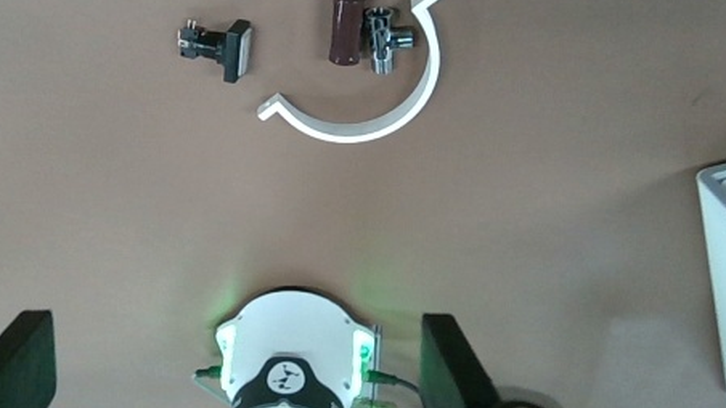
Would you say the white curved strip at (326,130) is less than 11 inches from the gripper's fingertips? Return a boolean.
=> false
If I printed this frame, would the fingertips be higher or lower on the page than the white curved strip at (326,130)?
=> lower
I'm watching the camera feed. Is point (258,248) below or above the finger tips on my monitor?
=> above
